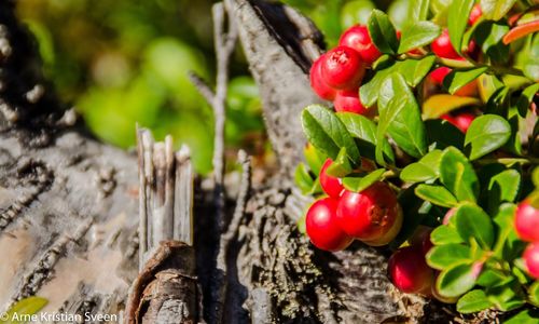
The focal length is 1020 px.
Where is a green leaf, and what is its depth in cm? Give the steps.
Position in the image: (401, 119)
Endpoints: (394, 73), (408, 153)
Span in pixels = √((408 - 394)² + (153 - 73)²) = 81 px
Real span ≈ 1.2 cm
Distance = focal length × real span / span in pixels = 1020 × 1.2 / 81 = 15.1 cm
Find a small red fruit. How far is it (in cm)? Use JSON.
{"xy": [370, 214], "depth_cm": 14.4}
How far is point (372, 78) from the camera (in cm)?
15.6
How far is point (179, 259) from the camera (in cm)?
17.1
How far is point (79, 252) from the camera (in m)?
0.18
